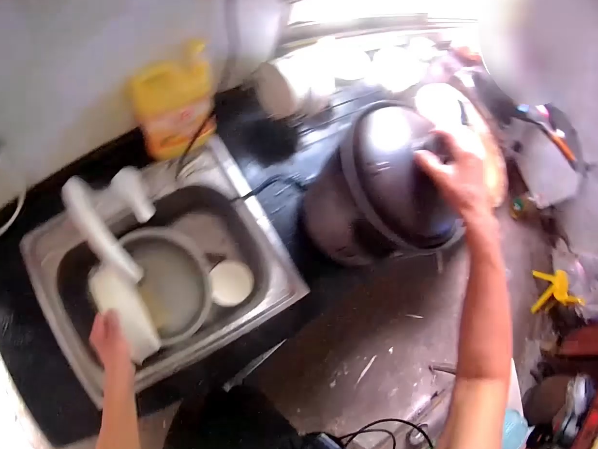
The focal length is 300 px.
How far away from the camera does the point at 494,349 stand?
0.951 feet

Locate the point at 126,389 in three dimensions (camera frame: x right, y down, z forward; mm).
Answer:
(-249, 253, 340)

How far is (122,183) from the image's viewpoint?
0.461 meters

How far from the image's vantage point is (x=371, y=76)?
2.309ft

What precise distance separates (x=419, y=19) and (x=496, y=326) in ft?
3.098

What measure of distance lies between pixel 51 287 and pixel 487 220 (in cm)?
77.4

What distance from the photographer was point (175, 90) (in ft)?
1.498

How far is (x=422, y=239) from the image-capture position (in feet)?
1.385

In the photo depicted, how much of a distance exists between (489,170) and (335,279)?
2.667 ft

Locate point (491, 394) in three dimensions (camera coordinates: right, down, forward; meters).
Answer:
(0.231, 0.190, 0.246)

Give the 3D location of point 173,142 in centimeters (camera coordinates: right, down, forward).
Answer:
(-24.8, -16.6, 54.0)

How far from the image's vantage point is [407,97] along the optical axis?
761mm

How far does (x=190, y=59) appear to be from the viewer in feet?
1.380

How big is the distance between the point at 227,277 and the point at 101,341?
35.4 cm

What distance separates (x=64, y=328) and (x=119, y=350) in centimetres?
19.9

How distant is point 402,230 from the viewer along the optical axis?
41.4 cm

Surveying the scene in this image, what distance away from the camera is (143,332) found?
469 mm
